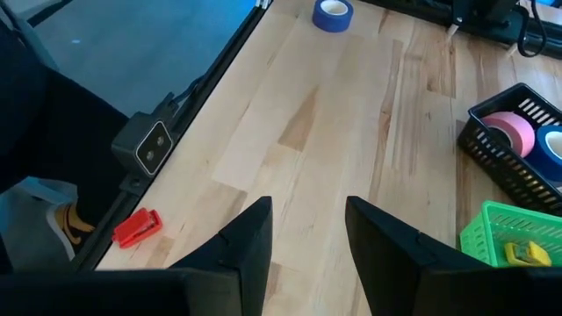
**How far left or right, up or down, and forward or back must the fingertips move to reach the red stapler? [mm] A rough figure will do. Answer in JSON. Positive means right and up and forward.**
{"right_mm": -137, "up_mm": -85, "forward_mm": 113}

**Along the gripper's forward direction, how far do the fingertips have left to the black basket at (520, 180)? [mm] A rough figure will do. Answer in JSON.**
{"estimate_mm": 185}

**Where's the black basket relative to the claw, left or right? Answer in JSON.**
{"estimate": "right"}

